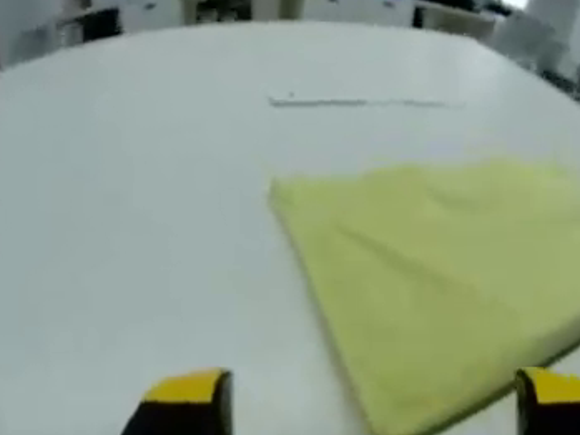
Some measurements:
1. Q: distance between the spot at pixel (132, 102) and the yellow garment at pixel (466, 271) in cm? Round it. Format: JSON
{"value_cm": 47}
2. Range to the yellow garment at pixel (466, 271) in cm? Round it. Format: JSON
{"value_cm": 23}
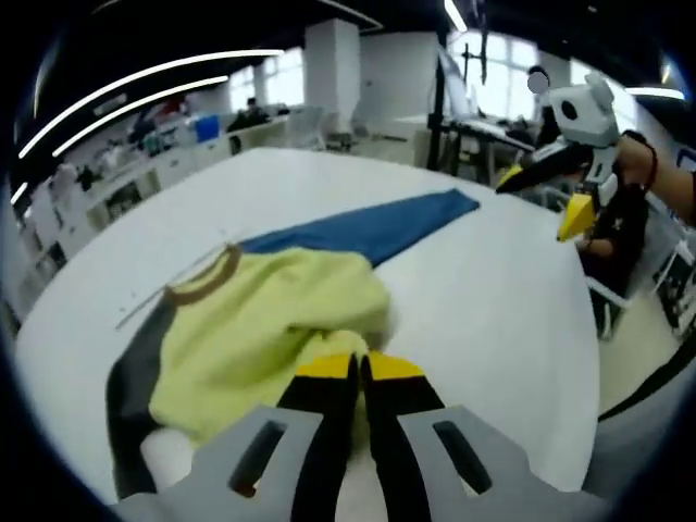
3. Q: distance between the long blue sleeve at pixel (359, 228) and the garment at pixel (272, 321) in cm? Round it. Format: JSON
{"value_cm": 19}
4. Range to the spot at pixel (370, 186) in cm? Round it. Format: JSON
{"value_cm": 48}
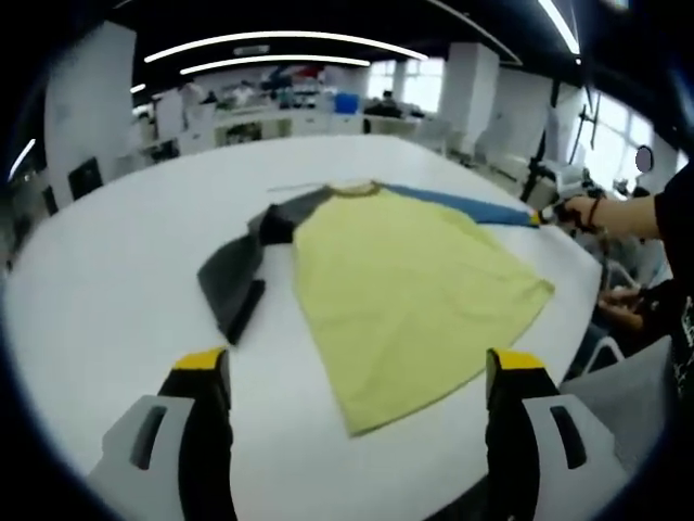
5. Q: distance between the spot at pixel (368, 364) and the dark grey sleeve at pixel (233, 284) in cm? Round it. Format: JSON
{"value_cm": 17}
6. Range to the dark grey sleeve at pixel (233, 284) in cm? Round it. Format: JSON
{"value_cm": 23}
